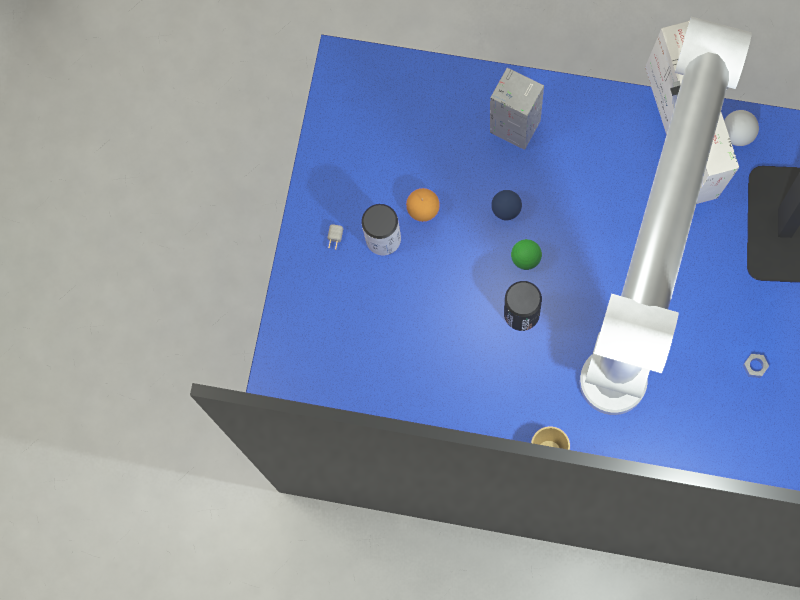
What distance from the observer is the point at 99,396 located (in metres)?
3.912

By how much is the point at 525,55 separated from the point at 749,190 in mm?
1052

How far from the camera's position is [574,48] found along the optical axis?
405.9cm

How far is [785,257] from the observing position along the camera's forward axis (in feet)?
10.206

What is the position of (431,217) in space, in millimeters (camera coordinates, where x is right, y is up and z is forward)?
(58, 153, 3136)

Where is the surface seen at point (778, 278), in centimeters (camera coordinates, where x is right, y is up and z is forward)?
(69.3, 3.9, 310.2)

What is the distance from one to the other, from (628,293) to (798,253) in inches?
30.54

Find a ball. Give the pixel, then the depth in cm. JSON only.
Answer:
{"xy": [526, 254], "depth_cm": 308.8}

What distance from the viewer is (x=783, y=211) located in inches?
120.94

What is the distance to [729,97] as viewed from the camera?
401.1 centimetres

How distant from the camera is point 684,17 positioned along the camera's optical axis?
4.064m

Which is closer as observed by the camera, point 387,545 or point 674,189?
point 674,189

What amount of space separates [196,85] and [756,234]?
1546mm

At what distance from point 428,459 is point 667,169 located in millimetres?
664

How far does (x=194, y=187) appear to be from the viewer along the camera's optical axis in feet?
13.193

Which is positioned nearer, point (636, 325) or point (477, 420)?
point (636, 325)

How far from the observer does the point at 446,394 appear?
309.0 centimetres
